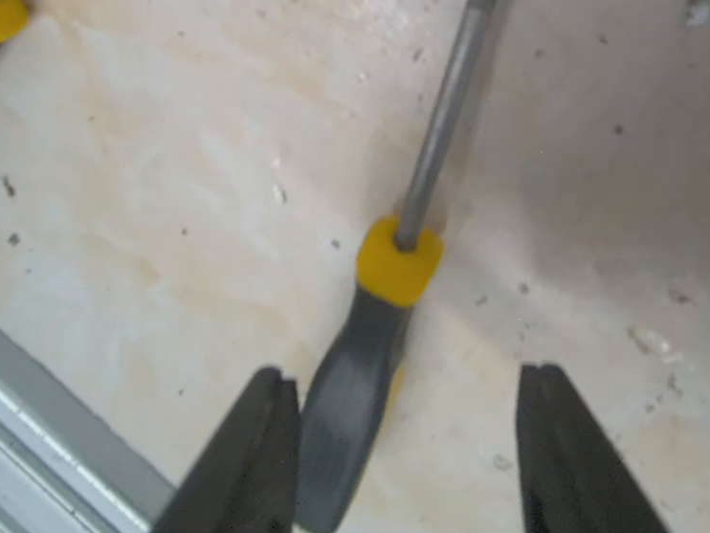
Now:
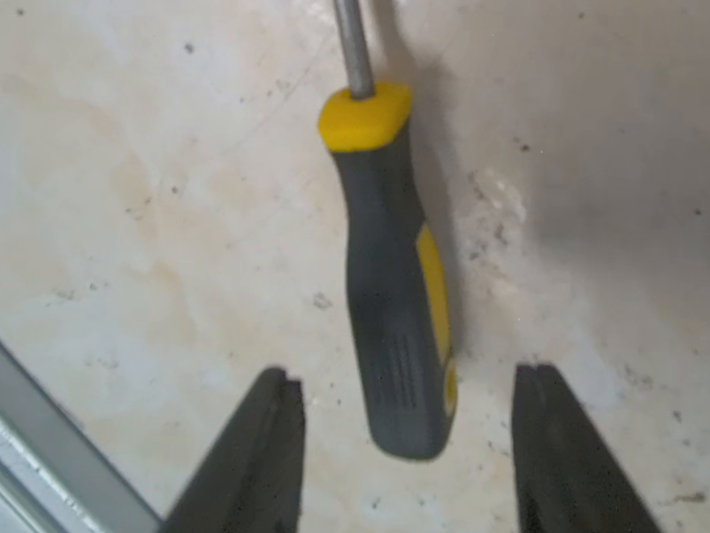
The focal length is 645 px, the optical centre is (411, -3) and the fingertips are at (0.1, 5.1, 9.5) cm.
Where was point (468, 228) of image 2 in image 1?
[638, 382]
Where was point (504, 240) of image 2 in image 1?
[679, 390]
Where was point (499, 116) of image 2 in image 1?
[650, 272]
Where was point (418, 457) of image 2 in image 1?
out of view
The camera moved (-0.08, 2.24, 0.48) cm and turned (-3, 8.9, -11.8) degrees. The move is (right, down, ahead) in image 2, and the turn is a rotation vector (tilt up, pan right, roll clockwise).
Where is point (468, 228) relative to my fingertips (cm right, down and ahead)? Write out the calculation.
Match in image 1: (638, 382)
Lens distortion: small
Without the rotation = (638, 382) rotated by (3, -8.9, 11.8) degrees = (452, 352)
Shift in y = 352 - 228 = 124 px
Pixels from centre = 352 - (-3) = 355 px
Depth = (focal length * move down - pixels from centre * move ahead) / shift = (645 * 2.24 - 355 * 0.48) / 124 = (1444.8 - 170.4) / 124 = 1274.4 / 124 = 10.3 cm
Right of the camera ≈ 0.9 cm
Down from the camera ≈ 3.4 cm
Offset = (right, down, depth) - fingertips = (0.9, 3.4, 10.3) - (0.1, 5.1, 9.5) = (0.8, -1.7, 0.8) cm
If I closed now, would that point be between the fingertips? maybe
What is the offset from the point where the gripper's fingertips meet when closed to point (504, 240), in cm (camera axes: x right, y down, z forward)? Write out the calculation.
Match in image 1: (679, 390)
Lens distortion: small
Without the rotation = (679, 390) rotated by (3, -8.9, 11.8) degrees = (487, 364)
Shift in y = 364 - 240 = 124 px
Pixels from centre = 364 - (-3) = 367 px
Depth = (focal length * move down - pixels from centre * move ahead) / shift = (645 * 2.24 - 367 * 0.48) / 124 = (1444.8 - 176.16) / 124 = 1268.64 / 124 = 10.2 cm
Right of the camera ≈ 1.5 cm
Down from the camera ≈ 3.6 cm
Offset = (right, down, depth) - fingertips = (1.5, 3.6, 10.2) - (0.1, 5.1, 9.5) = (1.4, -1.5, 0.7) cm
If I closed now, would that point be between the fingertips? maybe
